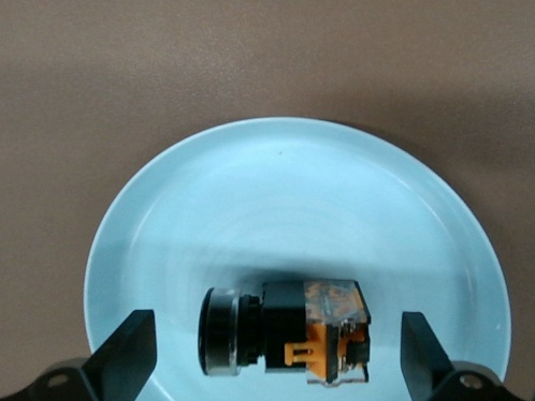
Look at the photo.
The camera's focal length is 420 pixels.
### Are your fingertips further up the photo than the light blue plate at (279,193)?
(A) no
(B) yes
A

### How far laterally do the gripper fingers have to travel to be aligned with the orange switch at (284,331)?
0.1 in right.

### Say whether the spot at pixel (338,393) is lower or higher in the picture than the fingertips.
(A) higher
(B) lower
B

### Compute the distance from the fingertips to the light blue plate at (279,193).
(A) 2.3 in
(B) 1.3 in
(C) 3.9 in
A

